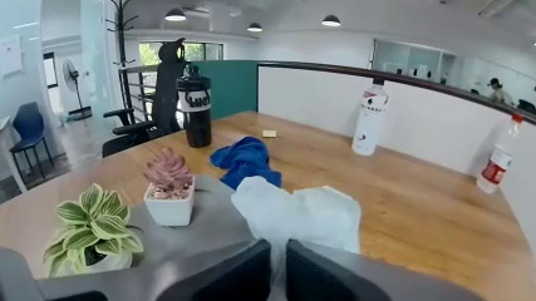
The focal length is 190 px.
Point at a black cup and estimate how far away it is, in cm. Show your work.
Pixel: (196, 103)
Opposite edges: (179, 107), (211, 105)
Span in pixels = sqrt((211 - 179)**2 + (107 - 105)**2) = 32 px
True span ~ 7.9 cm
Depth = focal length * true span / span in pixels = 190 * 7.9 / 32 = 46.9 cm
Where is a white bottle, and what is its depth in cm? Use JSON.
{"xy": [373, 119], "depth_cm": 46.4}
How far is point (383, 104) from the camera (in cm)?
44.4
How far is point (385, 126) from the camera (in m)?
0.556
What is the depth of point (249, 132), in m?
0.625
